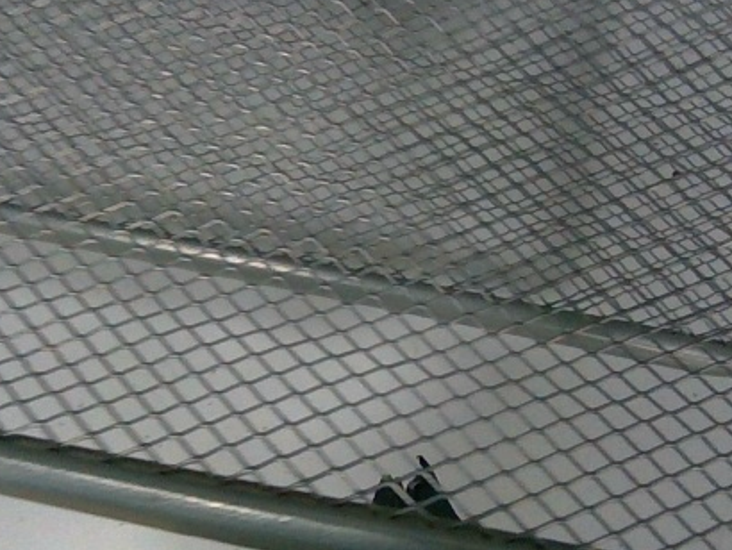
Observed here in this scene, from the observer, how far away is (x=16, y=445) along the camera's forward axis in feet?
0.210

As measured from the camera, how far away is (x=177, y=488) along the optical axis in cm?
6.6

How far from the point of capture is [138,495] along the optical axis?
0.064 m

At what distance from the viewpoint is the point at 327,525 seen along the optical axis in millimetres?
72

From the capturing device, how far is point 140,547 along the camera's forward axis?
0.155 m

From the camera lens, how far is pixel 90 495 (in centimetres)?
6.3

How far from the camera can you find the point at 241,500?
0.069m

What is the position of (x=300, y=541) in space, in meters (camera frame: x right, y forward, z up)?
(-0.007, 0.071, -0.028)

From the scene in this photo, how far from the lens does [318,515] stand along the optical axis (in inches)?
2.82

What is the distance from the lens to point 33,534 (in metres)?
0.155
